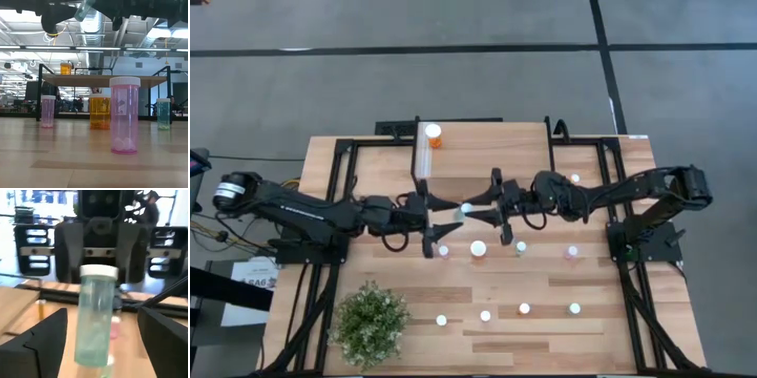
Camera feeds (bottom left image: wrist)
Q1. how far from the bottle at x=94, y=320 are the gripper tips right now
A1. Straight-line range from the fingertips to the bottle at x=94, y=320: 6 mm.

